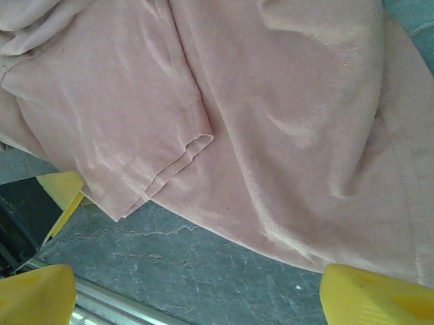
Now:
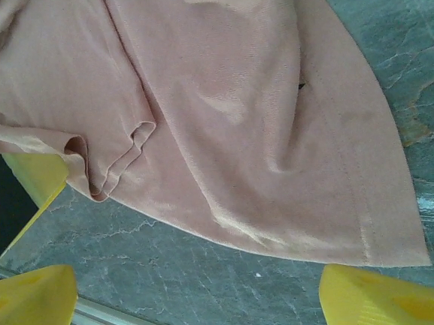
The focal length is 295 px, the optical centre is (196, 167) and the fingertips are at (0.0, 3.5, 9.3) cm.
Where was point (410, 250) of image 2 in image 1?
out of view
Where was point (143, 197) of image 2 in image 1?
[188, 204]
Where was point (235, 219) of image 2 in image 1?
[289, 236]
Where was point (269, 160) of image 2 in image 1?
[331, 185]
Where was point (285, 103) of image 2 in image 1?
[358, 134]
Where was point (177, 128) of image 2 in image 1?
[239, 145]
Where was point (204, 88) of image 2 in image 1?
[274, 112]
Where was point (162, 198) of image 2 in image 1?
[210, 207]
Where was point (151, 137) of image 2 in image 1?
[206, 149]
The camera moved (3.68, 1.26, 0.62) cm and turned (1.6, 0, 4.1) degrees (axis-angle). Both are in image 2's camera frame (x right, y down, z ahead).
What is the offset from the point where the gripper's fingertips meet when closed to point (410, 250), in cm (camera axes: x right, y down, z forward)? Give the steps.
Same point in image 1: out of view, so can't triangulate
Estimated depth ≈ 13.9 cm
Right of the camera = (x − centre x) × depth / focal length = (410 − 196) × 13.9 / 295 = 10.1 cm
Down from the camera = (y − centre y) × depth / focal length = (250 − 167) × 13.9 / 295 = 3.9 cm
Offset = (right, down, depth) − fingertips = (10.1, 3.9, 13.9) − (0.0, 3.5, 9.3) = (10.1, 0.4, 4.6) cm
Between the fingers? no
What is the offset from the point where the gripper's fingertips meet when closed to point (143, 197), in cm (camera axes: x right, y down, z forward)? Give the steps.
Same point in image 1: (188, 204)
Lens distortion: small
Without the rotation = (188, 204) rotated by (-1.6, 0, -4.1) degrees = (191, 213)
Disparity in x = 191 − 143 = 48 px
Pixels from centre = 191 − 196 = -5 px
Depth = (focal length × move right − pixels from centre × move ahead) / disparity = (295 × 3.68 − (-5) × 0.62) / 48 = (1085.6 − (-3.1)) / 48 = 1088.7 / 48 = 22.7 cm
Right of the camera = (x − centre x) × depth / focal length = (143 − 196) × 22.7 / 295 = -4.1 cm
Down from the camera = (y − centre y) × depth / focal length = (197 − 167) × 22.7 / 295 = 2.3 cm
Offset = (right, down, depth) − fingertips = (-4.1, 2.3, 22.7) − (0.0, 3.5, 9.3) = (-4.1, -1.2, 13.4) cm
Between the fingers? no
